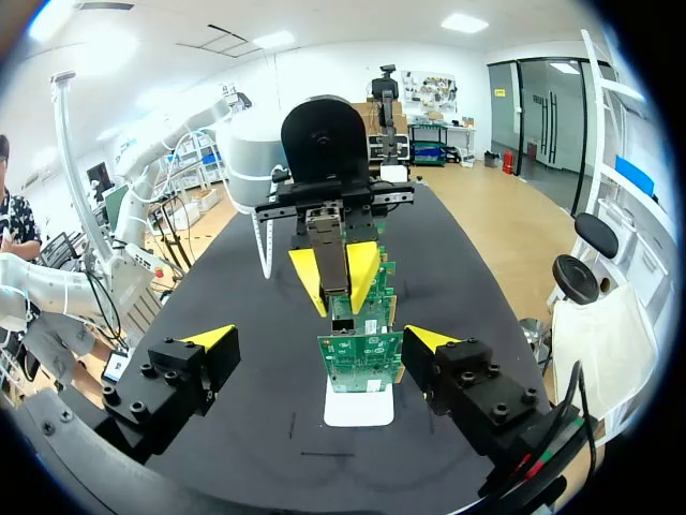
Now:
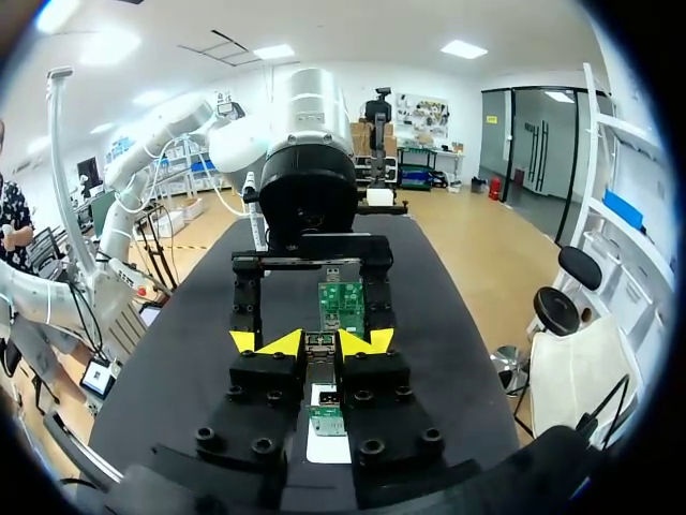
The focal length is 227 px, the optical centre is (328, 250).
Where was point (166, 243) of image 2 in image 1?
[183, 234]
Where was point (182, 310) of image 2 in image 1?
[198, 286]
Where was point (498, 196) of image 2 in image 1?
[512, 170]
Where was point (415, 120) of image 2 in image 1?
[423, 97]
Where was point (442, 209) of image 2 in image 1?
[456, 184]
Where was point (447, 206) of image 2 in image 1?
[462, 181]
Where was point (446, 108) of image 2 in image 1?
[453, 83]
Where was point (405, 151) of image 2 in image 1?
[416, 128]
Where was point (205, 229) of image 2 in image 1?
[221, 217]
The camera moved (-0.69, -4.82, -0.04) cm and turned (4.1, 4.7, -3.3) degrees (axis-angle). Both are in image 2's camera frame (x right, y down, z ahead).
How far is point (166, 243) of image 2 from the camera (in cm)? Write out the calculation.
In image 1: (183, 234)
Lens distortion: too large to triangulate
Estimated depth ≈ 240.9 cm
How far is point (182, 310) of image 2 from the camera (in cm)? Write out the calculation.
In image 1: (198, 286)
Lens distortion: too large to triangulate
Estimated depth ≈ 42.2 cm
